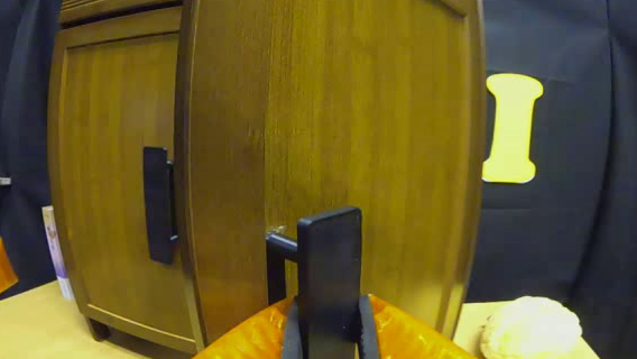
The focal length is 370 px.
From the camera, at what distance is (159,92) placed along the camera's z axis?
35.9 cm

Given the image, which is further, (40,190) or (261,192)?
(40,190)

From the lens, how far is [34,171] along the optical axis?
2.670 feet

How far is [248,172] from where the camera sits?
134 millimetres

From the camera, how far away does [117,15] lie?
1.168 feet

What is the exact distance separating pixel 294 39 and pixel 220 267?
111 mm

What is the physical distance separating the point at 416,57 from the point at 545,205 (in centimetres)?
89.8

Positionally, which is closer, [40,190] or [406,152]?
[406,152]

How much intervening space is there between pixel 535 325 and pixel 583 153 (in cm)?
64.5

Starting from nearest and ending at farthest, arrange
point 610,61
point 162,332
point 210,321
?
point 210,321 < point 162,332 < point 610,61

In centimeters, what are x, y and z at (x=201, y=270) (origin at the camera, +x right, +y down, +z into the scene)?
(-4.3, 3.9, 12.3)

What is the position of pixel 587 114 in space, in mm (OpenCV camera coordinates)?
(758, -179, 792)

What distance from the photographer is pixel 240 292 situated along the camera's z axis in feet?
0.45

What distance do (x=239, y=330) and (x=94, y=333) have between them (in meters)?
0.61

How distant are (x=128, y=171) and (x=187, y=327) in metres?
0.25

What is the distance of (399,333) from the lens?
0.364 ft

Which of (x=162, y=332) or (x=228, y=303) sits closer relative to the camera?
(x=228, y=303)

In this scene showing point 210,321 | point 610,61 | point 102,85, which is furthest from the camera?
point 610,61

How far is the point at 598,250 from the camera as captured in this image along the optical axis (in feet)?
2.73

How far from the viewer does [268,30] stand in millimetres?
129

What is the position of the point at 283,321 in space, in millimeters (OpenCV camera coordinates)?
(-13, 60, 123)

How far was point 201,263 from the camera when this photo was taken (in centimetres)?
12.3

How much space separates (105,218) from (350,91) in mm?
388
